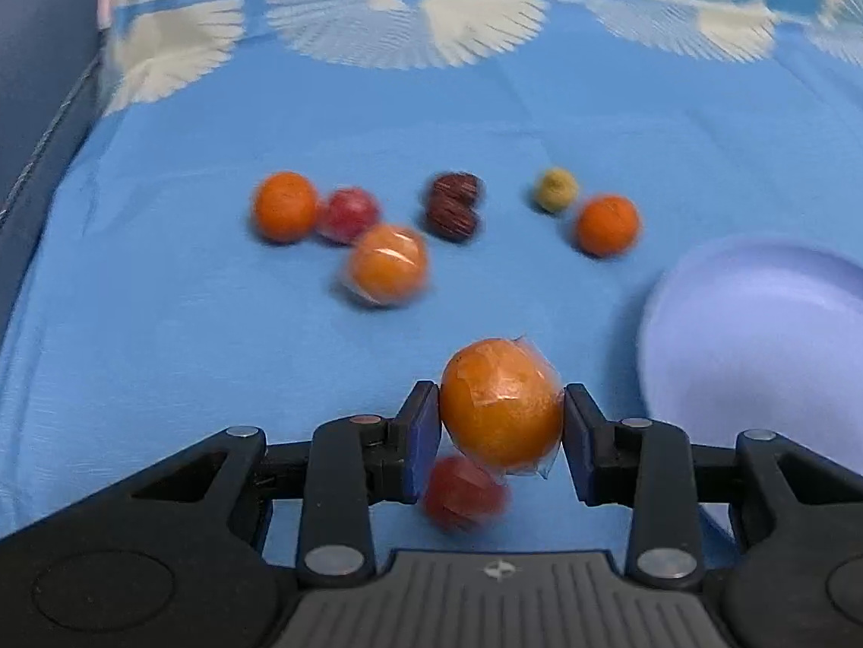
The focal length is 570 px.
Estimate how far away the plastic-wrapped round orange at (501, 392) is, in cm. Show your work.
Physical size: about 3.6 cm
Opposite edges: (501, 338), (501, 473)
Size in pixels = 473 - 338 = 135 px
Distance from the camera = focal length * physical size / size in pixels = 570 * 3.6 / 135 = 15.2 cm
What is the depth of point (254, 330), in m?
0.252
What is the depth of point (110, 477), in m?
0.185
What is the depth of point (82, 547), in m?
0.051
